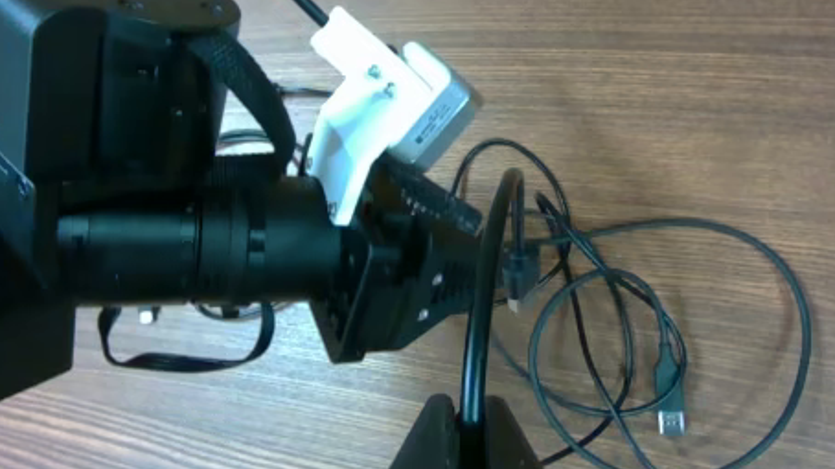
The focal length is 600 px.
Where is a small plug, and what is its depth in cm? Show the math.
Position in the image: (672, 409)
Opposite edges: (665, 342), (673, 436)
Size in the image = √((673 − 665)² + (436 − 342)²) = 94 px
Physical size ≈ 5.0 cm
Depth = focal length × physical size ÷ size in the image = 600 × 5.0 ÷ 94 = 31.9 cm
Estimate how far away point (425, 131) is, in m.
0.235
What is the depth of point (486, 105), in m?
0.394
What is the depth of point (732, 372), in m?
0.322
